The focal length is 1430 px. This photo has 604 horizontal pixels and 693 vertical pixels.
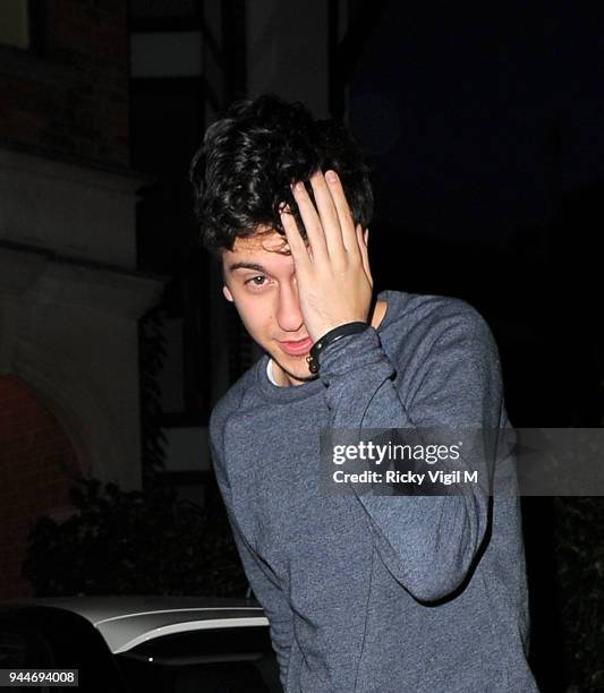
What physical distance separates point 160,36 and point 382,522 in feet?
40.3

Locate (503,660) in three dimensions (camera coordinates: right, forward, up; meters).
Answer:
(0.32, 2.29, -0.50)

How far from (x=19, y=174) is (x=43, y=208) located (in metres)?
0.33

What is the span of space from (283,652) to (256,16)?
13956 millimetres

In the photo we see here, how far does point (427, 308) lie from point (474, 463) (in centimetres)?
45

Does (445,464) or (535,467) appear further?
(535,467)

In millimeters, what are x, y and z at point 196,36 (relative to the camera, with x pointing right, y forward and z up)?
(-1028, 13977, 3024)

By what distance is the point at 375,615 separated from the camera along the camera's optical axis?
2.33 m

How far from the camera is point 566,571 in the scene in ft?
20.9

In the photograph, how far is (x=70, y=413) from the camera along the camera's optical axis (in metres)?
11.1

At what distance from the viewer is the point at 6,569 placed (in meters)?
11.1

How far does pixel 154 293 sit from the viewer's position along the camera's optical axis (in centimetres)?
1158

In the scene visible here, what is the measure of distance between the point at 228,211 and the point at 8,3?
919 centimetres

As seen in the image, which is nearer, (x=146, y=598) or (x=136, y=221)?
(x=146, y=598)

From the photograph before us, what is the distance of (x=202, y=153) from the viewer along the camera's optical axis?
108 inches

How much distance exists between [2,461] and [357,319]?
31.0 ft

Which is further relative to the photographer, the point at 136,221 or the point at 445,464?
the point at 136,221

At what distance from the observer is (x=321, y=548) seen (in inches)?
96.0

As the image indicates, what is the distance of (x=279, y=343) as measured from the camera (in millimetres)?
2570

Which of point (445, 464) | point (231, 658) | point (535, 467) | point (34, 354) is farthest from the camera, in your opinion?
point (34, 354)

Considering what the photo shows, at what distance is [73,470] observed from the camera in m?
11.1

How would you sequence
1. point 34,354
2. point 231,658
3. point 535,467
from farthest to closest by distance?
point 34,354 → point 535,467 → point 231,658

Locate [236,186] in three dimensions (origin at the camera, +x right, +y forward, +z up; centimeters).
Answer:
(-12, 258, 29)
